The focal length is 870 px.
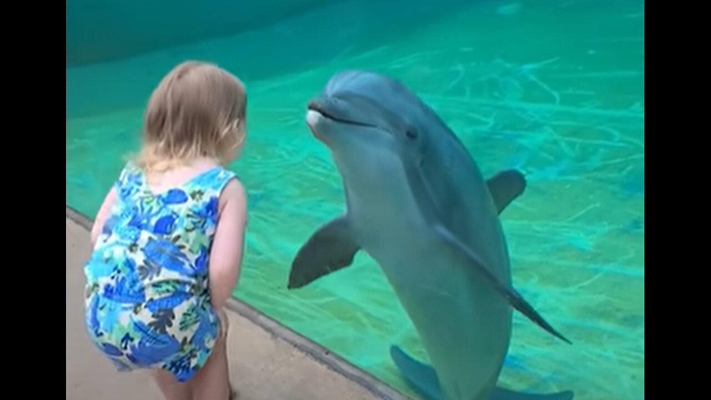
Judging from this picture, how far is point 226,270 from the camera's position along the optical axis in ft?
7.79

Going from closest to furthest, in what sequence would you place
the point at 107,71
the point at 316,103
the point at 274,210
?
1. the point at 316,103
2. the point at 274,210
3. the point at 107,71

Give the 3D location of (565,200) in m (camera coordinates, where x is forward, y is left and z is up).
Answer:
(4.59, -1.10, 0.00)

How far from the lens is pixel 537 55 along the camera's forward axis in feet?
22.9

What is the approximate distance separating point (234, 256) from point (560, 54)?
17.0 ft

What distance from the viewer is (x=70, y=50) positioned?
798cm

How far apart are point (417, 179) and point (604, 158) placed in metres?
2.98

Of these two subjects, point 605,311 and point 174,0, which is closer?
point 605,311

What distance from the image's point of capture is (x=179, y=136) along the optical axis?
245 cm

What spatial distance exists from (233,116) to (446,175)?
2.15ft

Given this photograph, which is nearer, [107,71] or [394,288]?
[394,288]

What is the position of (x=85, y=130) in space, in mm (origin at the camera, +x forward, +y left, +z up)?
(6484, 2003, 518)

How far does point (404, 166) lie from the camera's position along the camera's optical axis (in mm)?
2549

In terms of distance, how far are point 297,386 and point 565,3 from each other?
6.46 meters

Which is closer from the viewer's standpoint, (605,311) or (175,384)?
(175,384)

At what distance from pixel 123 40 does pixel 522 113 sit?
421 centimetres

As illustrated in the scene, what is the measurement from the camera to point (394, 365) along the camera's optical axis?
3307mm

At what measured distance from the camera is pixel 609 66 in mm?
6617

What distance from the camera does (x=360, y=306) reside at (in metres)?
3.64

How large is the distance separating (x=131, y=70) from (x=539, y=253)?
16.3 feet

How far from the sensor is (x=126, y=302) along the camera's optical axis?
2336 millimetres

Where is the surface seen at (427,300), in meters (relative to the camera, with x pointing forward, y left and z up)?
(2.84, -0.23, -0.33)

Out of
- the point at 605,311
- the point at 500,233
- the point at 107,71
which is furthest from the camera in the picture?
the point at 107,71
